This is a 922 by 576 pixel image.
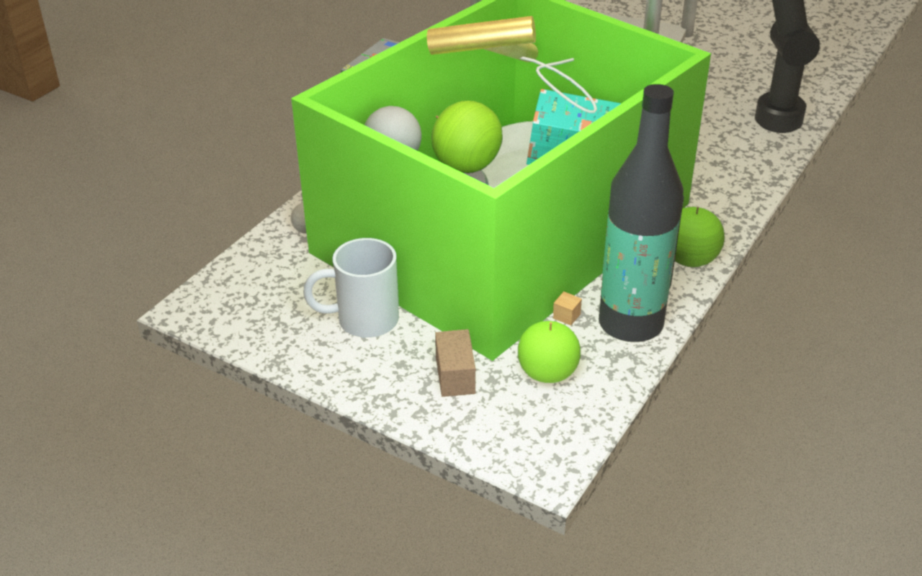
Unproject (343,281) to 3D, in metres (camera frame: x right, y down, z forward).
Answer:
(-0.129, -0.007, 1.256)

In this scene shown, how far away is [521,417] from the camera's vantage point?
3.938 ft

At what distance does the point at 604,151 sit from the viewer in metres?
1.26

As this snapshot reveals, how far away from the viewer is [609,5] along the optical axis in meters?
1.96

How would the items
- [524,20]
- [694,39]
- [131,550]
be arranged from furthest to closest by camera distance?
[131,550]
[694,39]
[524,20]

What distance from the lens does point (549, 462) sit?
115.1 centimetres

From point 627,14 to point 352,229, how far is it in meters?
0.83

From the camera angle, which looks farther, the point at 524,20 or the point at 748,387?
the point at 748,387

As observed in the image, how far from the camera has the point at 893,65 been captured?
3.39 m

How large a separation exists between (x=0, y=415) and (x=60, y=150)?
995mm

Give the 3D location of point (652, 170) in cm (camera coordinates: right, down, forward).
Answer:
(19.6, -12.0, 116.1)

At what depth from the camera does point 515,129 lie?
1528 millimetres

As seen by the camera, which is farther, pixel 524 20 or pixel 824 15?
pixel 824 15

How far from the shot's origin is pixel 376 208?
1274 mm

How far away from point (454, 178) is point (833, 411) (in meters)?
1.41

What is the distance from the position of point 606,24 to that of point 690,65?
0.14 metres

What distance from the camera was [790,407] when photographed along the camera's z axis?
7.532 ft
